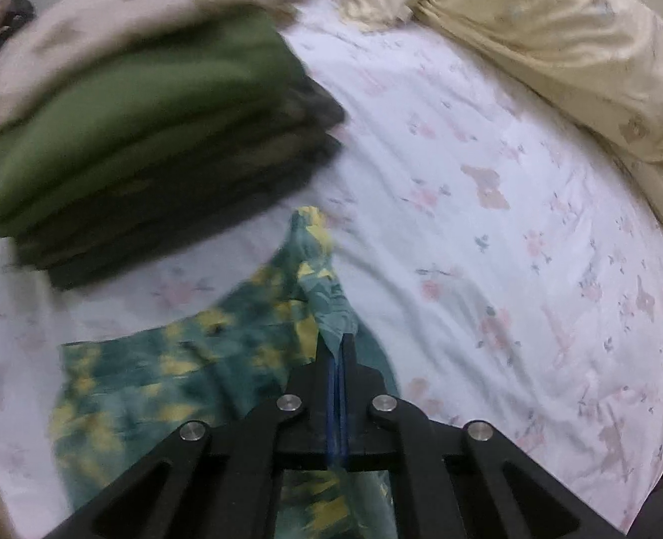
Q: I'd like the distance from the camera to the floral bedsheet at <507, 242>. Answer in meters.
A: 0.291
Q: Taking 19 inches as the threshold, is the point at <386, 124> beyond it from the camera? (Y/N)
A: N
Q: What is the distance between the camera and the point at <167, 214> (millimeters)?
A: 219
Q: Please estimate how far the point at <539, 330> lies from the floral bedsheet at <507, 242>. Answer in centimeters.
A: 9.9
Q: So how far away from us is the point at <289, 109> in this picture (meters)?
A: 0.214
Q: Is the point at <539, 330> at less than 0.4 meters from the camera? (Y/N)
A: Y
